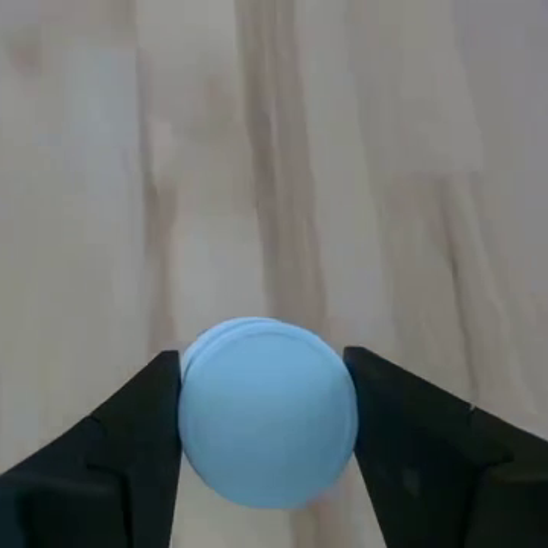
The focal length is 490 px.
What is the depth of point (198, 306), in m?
0.20
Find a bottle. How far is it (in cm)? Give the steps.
Location: (265, 411)
Edges: (267, 318), (267, 507)
Span in the image = 507 − 318 = 189 px
Actual span ≈ 3.6 cm
Depth = focal length × actual span ÷ span in the image = 490 × 3.6 ÷ 189 = 9.3 cm
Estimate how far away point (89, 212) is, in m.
0.21
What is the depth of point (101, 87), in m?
0.22
